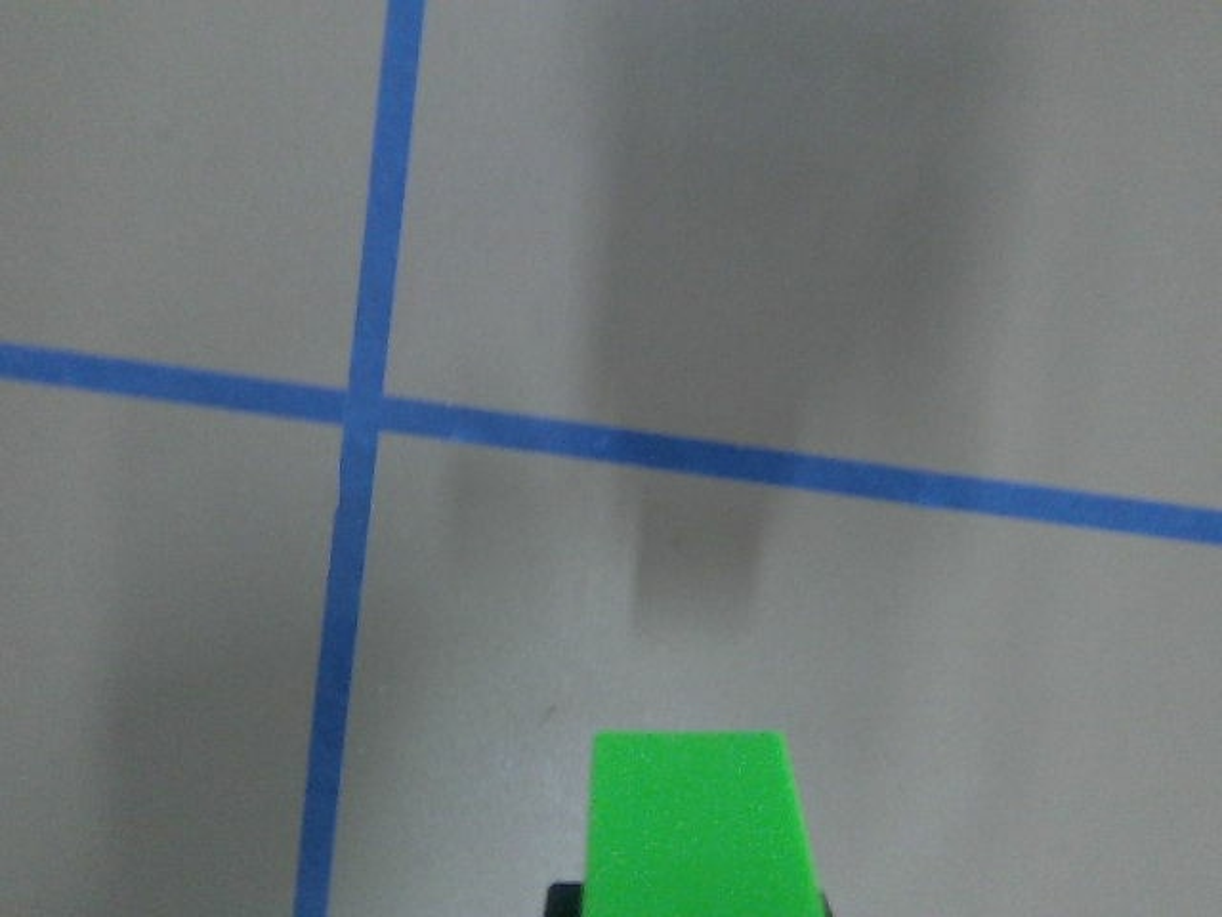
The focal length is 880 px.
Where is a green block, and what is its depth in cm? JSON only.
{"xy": [697, 835], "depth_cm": 13.2}
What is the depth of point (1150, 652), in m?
0.26
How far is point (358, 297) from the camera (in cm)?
25.3
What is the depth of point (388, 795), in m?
0.26
